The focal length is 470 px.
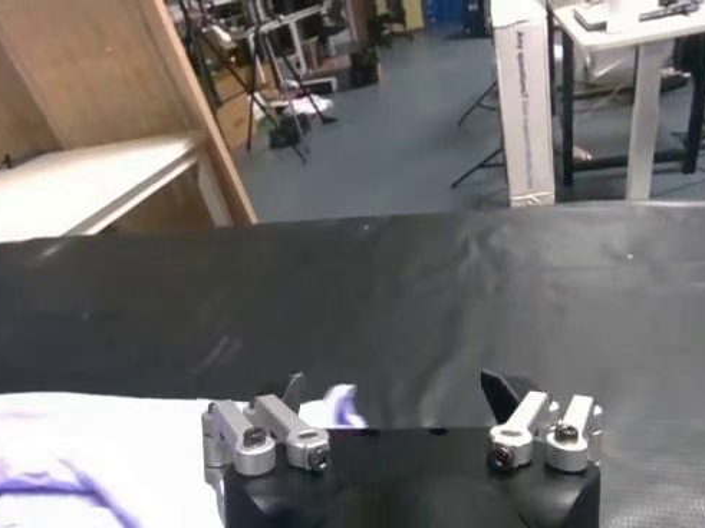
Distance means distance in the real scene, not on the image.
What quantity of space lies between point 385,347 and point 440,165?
251.3 cm

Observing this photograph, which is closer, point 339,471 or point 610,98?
point 339,471

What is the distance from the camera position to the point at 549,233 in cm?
47.6

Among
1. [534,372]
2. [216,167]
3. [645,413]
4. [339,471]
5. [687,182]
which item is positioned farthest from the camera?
[687,182]

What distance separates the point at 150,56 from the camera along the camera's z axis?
150.0 centimetres

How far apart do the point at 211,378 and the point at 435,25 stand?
24.671ft

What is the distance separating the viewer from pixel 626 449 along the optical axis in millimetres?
272

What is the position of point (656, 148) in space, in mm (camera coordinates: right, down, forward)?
(1429, -542, 2151)

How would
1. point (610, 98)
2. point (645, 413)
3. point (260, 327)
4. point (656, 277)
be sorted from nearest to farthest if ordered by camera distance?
1. point (645, 413)
2. point (656, 277)
3. point (260, 327)
4. point (610, 98)

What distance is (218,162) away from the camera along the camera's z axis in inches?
50.14

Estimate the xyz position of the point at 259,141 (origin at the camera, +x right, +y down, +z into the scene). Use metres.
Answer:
(-0.815, -1.074, 4.195)

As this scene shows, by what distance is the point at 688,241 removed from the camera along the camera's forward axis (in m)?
0.41

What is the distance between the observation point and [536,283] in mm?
418

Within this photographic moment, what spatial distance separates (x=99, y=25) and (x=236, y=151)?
2631 millimetres

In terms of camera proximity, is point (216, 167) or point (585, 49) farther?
point (216, 167)

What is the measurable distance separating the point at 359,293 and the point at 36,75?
1659mm

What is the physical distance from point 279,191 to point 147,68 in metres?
1.59

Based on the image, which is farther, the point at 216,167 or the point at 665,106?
the point at 665,106

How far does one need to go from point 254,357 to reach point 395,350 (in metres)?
0.13

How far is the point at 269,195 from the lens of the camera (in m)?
3.06

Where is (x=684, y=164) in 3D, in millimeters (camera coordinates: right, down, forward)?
(1466, -440, 2017)

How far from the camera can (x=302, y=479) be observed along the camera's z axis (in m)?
0.13

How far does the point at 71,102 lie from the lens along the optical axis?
162.7 cm
